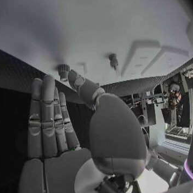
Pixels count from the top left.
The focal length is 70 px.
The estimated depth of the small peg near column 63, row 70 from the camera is 11.1 centimetres.
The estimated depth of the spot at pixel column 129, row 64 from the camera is 14.1 centimetres.
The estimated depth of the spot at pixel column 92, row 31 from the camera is 7.4 centimetres.
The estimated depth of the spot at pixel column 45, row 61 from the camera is 9.1 centimetres.
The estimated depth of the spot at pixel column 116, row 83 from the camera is 28.9 centimetres.
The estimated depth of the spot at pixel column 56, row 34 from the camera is 6.3 centimetres.
